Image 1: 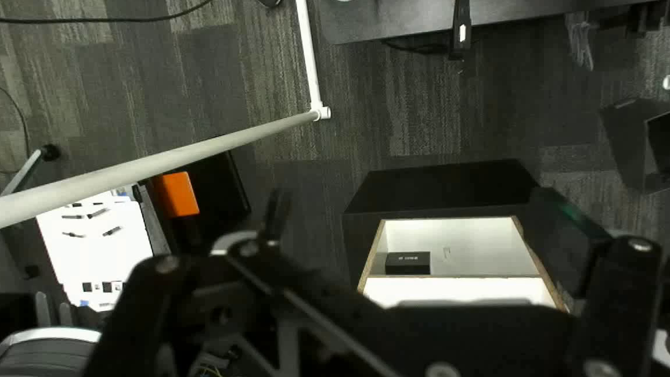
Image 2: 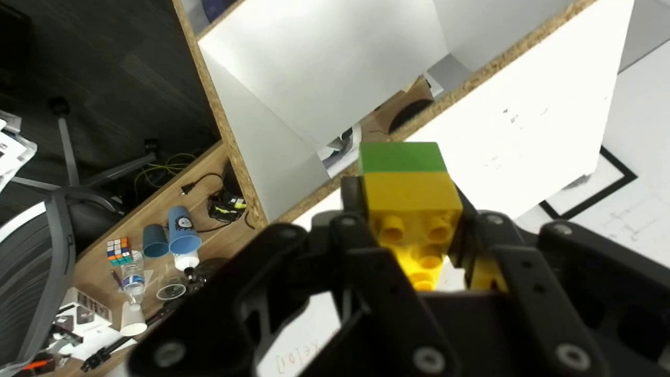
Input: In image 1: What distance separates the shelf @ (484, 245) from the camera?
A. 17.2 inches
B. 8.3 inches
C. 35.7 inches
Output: C
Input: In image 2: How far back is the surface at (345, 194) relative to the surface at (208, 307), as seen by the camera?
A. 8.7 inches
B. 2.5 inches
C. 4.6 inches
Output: B
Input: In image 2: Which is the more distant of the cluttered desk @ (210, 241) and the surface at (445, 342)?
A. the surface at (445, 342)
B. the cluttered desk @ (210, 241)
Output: B
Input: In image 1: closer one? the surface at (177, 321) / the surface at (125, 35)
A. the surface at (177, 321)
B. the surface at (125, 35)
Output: A
